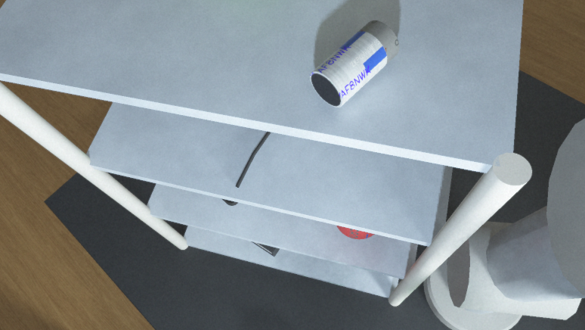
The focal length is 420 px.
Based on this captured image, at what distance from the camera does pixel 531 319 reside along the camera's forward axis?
2.081 ft

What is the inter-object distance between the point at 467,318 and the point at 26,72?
619 millimetres

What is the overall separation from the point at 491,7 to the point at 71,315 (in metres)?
1.595

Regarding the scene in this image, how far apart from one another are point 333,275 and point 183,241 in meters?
0.261

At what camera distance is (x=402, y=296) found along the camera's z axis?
0.570m

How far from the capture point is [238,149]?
16.92 inches

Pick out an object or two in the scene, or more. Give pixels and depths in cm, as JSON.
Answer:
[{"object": "battery", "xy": [354, 63], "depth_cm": 23.4}]

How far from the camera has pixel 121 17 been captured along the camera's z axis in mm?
302

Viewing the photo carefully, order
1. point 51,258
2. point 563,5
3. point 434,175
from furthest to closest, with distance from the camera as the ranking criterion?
point 563,5 > point 51,258 > point 434,175

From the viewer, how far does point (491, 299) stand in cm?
47.8

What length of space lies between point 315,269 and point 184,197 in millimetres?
249

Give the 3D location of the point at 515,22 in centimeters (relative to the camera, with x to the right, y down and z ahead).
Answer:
(14.1, -9.0, 26.7)

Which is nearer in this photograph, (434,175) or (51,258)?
(434,175)

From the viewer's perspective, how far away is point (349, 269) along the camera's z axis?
0.681 metres

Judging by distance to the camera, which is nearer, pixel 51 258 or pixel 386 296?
pixel 386 296

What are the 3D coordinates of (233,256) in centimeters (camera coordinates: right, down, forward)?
(-10.2, 15.8, 71.3)

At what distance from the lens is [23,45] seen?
29.9 cm

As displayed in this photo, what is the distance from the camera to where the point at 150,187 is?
793 mm
